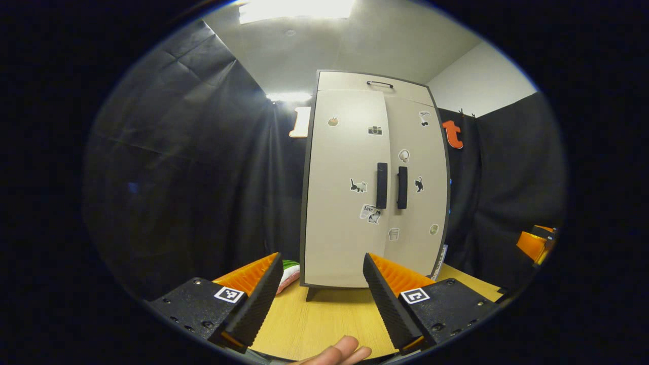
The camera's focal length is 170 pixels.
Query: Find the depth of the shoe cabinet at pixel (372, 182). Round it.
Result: 49 centimetres.
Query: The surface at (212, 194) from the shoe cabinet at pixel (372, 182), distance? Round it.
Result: 67 centimetres.
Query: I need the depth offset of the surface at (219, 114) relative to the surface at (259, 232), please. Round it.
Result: -40 centimetres.
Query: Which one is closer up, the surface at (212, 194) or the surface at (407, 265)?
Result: The surface at (407, 265).
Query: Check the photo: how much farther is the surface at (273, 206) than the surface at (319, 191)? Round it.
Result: 58 centimetres.
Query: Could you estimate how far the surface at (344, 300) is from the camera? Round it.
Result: 48 centimetres.
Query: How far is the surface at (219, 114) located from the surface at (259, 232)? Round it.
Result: 84 centimetres.
